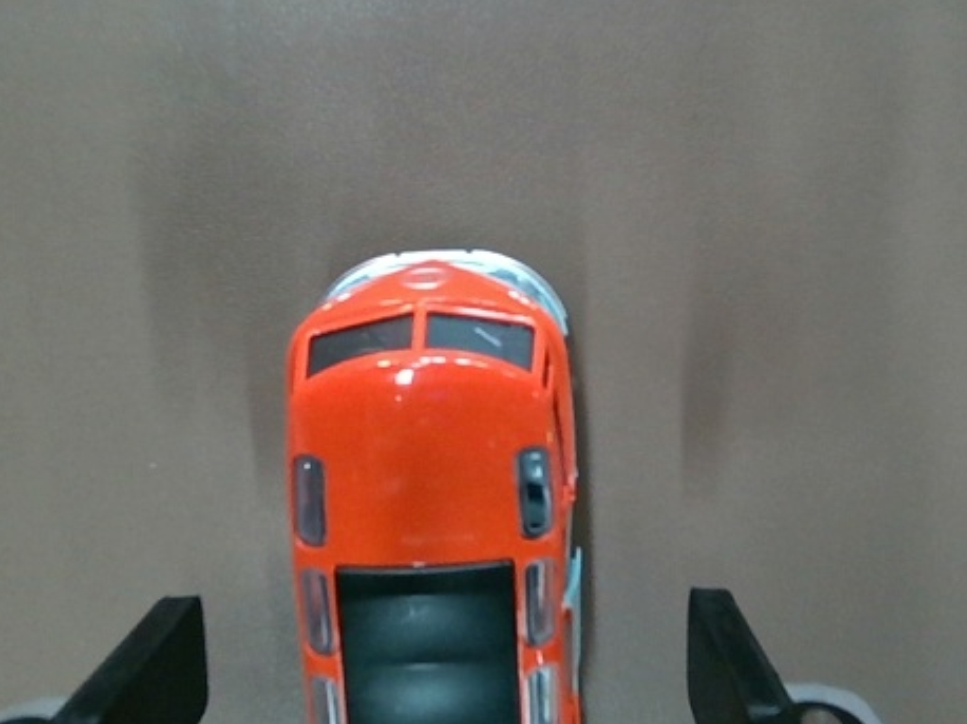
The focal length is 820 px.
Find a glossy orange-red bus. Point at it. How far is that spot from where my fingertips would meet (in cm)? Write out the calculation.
Where the fingertips would meet: at (451, 609), depth ~ 16.4 cm
Glossy orange-red bus: at (433, 429), depth ~ 12.3 cm
Forward = object depth - fingertip depth = 12.3 - 16.4 = -4.1 cm
Right of the fingertips ~ 0.0 cm
Down from the fingertips ~ -4.3 cm
Straight-line distance = sqrt(forward**2 + right**2 + down**2) = sqrt((-4.1)**2 + 0.0**2 + (-4.3)**2) = 5.9 cm
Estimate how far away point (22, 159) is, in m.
0.168
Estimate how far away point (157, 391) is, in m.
0.174
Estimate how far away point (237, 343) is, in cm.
17.3
